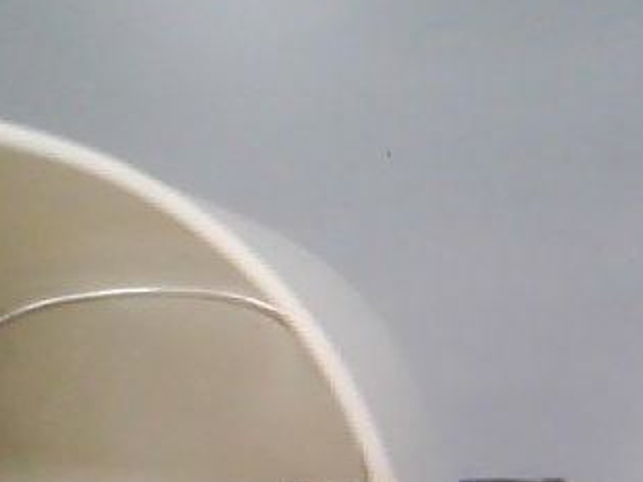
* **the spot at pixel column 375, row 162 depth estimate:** 131 cm
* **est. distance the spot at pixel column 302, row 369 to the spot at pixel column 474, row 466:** 94 cm
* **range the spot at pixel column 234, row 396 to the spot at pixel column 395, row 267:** 105 cm
